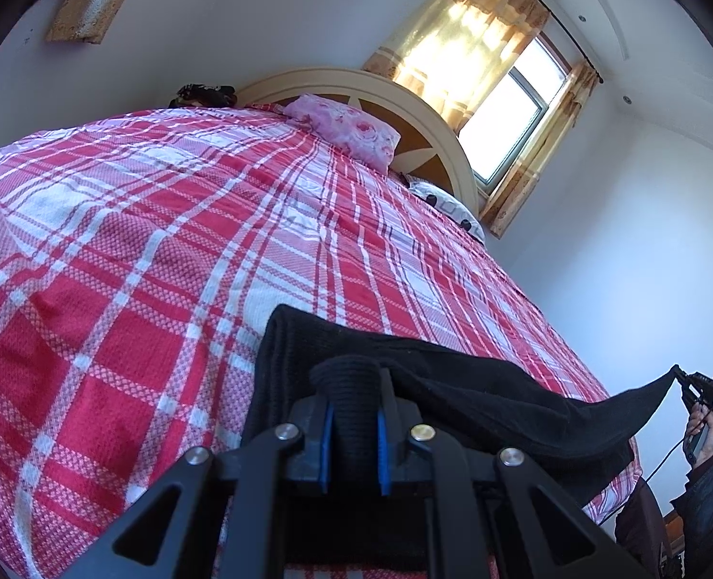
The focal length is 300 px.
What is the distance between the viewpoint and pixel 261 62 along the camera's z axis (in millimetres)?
1312

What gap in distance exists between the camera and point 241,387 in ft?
0.367

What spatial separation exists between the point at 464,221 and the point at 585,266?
114.5 cm

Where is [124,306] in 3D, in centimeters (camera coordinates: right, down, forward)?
(-10.1, 0.6, 9.9)

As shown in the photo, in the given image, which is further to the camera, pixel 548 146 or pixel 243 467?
pixel 548 146

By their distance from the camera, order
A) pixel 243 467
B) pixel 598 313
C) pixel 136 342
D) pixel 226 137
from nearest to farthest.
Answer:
pixel 243 467, pixel 136 342, pixel 226 137, pixel 598 313

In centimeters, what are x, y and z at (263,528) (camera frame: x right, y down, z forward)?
(-1.8, 4.7, 4.1)

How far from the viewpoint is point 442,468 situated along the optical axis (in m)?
0.061

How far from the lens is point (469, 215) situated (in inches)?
63.89

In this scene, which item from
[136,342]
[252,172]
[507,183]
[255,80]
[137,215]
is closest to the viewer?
[136,342]

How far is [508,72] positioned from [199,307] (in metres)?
2.441

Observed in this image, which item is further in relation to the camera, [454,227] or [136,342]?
[454,227]

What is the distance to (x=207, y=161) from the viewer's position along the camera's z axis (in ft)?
0.883

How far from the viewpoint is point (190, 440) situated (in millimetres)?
80

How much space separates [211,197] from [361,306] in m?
0.153

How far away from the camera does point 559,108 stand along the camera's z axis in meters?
1.540

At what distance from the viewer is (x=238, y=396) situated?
108 mm

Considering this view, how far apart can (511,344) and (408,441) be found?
0.426m

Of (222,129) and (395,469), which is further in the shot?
(222,129)

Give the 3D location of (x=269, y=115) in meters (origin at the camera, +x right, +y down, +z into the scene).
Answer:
(-0.385, -0.782, 1.101)

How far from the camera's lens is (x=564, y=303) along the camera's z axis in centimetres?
181.5

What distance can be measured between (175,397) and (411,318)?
8.24 inches

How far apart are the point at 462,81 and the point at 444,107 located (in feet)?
0.783
